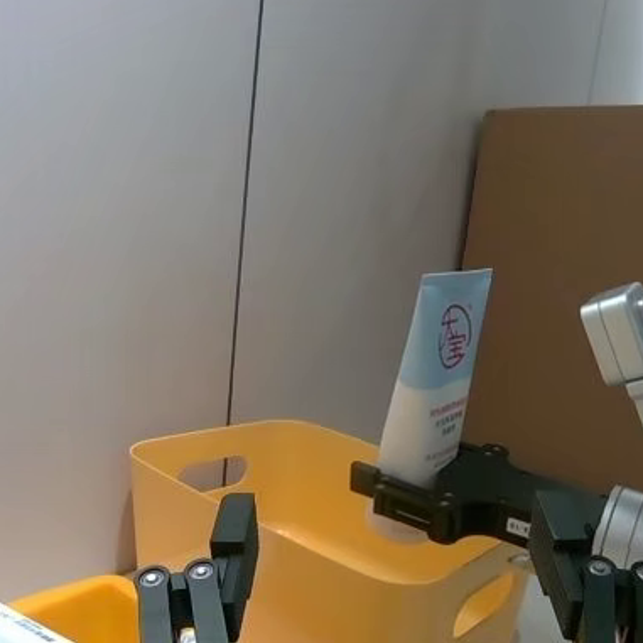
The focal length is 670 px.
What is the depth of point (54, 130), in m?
0.434
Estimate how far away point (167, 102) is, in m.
0.505
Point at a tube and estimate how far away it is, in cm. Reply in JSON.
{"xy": [426, 419], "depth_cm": 39.1}
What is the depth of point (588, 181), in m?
0.851
